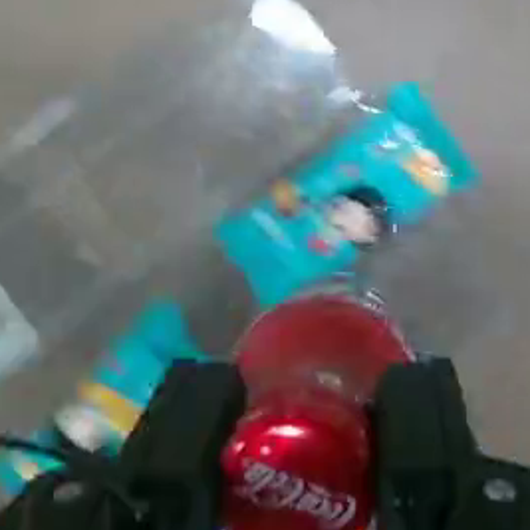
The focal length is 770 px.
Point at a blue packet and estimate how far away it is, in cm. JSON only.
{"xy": [384, 175], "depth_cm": 36.2}
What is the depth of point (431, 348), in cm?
49.7
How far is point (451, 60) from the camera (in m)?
0.484
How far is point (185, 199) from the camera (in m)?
0.417
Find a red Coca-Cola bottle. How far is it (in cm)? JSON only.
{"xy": [286, 463], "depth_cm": 11.6}
